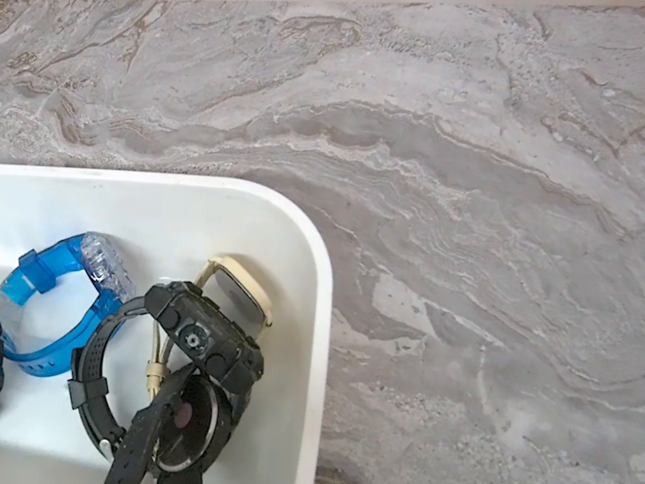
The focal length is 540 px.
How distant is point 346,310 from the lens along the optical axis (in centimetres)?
28.6

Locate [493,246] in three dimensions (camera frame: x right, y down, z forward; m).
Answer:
(0.080, 0.004, 0.311)

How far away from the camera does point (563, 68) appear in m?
0.383

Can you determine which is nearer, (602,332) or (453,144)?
(602,332)

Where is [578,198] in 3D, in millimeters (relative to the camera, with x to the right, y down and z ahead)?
(122, -18, 330)

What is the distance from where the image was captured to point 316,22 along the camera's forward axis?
15.98 inches

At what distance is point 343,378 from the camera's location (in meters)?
0.266

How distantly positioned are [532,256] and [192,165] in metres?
0.188

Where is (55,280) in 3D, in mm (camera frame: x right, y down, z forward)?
(-147, 19, 273)

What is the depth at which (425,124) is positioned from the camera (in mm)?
357

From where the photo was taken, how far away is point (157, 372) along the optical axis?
0.233m

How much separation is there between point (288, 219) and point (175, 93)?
0.186 metres

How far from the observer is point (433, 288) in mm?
296

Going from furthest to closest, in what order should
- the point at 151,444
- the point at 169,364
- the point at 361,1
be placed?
the point at 361,1 → the point at 169,364 → the point at 151,444

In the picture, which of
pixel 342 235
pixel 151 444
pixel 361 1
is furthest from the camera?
pixel 361 1

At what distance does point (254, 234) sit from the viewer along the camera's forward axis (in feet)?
0.819

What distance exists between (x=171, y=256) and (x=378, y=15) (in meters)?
0.230

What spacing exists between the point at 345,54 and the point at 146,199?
0.629 feet

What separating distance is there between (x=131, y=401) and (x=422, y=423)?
0.135 meters

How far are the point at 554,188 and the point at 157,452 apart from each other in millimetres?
245

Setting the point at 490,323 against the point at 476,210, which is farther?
the point at 476,210

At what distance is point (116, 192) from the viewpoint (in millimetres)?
247

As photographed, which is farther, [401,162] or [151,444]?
[401,162]
